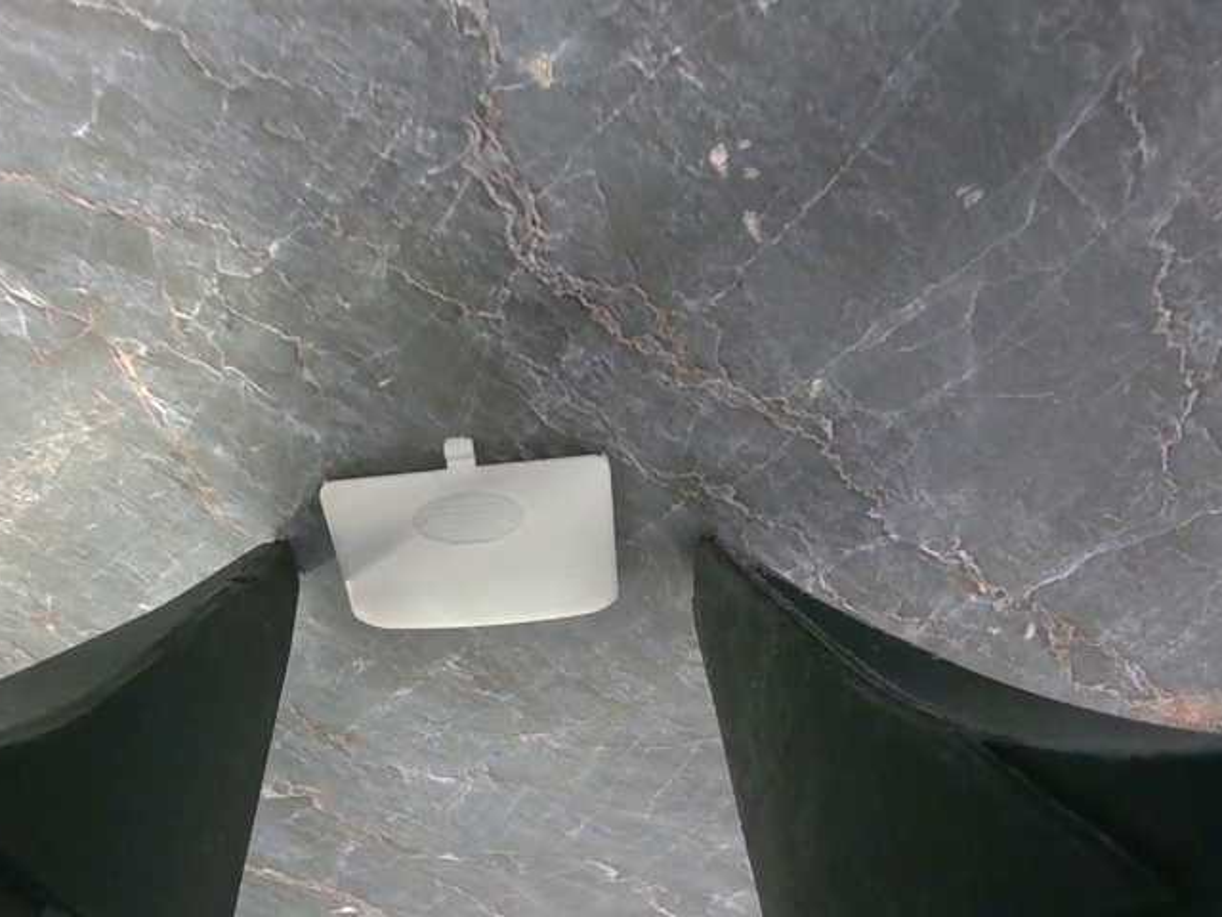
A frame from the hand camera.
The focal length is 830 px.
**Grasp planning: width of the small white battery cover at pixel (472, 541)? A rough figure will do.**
About 5cm

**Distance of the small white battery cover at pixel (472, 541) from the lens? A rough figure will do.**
About 14cm

